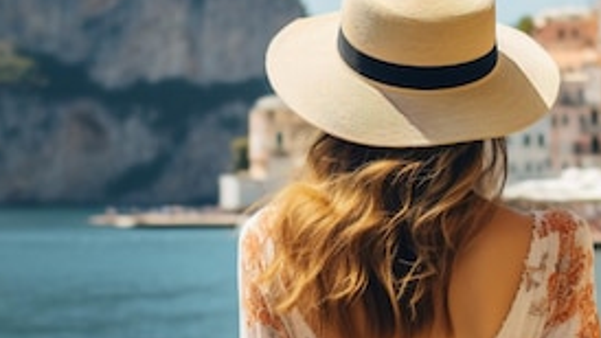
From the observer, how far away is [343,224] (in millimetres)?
1753

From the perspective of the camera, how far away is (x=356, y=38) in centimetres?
185

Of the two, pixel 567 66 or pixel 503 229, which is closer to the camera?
pixel 503 229

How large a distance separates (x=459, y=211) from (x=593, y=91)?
224ft

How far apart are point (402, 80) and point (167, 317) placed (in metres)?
41.4

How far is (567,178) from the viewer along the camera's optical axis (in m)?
58.8

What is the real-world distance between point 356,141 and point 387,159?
0.14ft

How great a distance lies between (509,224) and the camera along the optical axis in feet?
5.97

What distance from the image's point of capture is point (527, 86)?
188cm

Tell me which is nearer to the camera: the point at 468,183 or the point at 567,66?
the point at 468,183

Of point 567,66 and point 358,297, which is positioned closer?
point 358,297

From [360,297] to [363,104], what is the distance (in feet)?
0.77

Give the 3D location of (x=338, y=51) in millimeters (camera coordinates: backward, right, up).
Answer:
(-1894, 48, 146)

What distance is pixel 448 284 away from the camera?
179 centimetres

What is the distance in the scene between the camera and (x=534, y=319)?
72.1 inches

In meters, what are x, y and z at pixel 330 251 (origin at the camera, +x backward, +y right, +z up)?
(-1.74, 0.03, -0.09)

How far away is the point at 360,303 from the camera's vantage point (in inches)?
69.1

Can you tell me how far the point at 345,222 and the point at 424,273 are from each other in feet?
0.36

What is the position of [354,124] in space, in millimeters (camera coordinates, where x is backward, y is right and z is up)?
(-1791, 63, 53)

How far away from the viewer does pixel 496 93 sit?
1834 mm

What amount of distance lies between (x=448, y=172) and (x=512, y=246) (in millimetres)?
127
